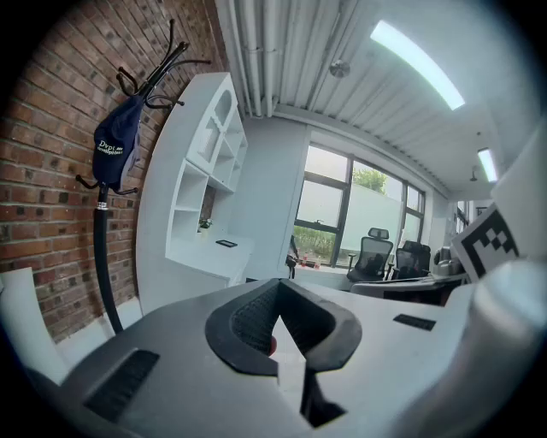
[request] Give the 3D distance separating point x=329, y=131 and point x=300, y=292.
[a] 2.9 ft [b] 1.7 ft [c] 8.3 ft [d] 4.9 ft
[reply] c
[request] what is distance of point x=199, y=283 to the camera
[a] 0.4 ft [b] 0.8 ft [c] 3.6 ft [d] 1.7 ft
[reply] d
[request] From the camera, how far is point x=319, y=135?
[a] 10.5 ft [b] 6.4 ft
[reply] b
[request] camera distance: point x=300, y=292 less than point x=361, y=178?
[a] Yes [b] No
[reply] a
